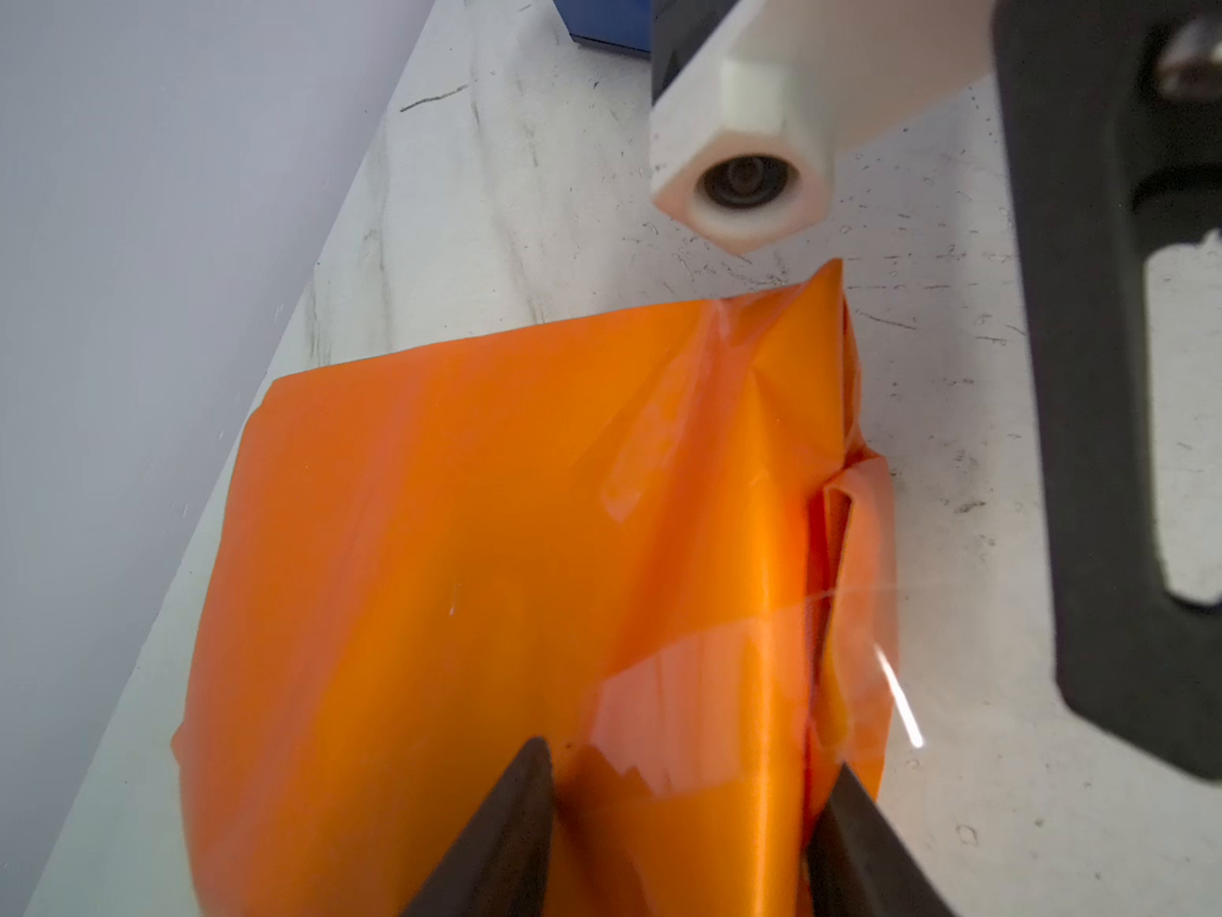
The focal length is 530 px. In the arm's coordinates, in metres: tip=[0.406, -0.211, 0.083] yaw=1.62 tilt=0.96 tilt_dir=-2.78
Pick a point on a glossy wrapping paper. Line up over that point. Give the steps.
Glossy wrapping paper: at (555, 532)
Going straight down, the gripper lands at: (681, 772)
Offset right in the picture ≈ -0.025 m
Offset up in the picture ≈ 0.042 m
Picture right, in the arm's axes = (cos(yaw), sin(yaw)) = (cos(1.62), sin(1.62)) = (-0.049, 0.999)
Picture up, in the arm's axes = (-sin(yaw), cos(yaw)) = (-0.999, -0.049)
Move = offset right × picture right + offset up × picture up = -0.025 × (-0.049, 0.999) + 0.042 × (-0.999, -0.049) = (-0.041, -0.027) m
Goal = tip + move = (0.406, -0.211) + (-0.041, -0.027) = (0.365, -0.238) m
Distance to move = √((-0.041)² + (-0.027)²) = 0.049 m
Lined up before the move (within 0.02 m)? 0.049 ≥ 0.02, so no
